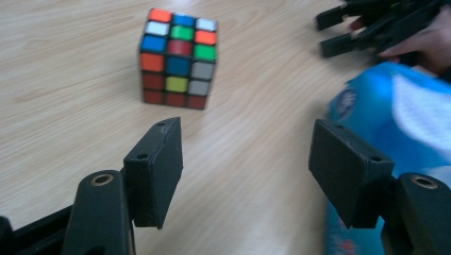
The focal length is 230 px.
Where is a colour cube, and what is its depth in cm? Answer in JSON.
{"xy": [178, 48], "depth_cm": 16.7}
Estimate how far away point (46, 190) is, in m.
0.146
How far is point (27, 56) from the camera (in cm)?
20.1
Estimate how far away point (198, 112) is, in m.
0.211
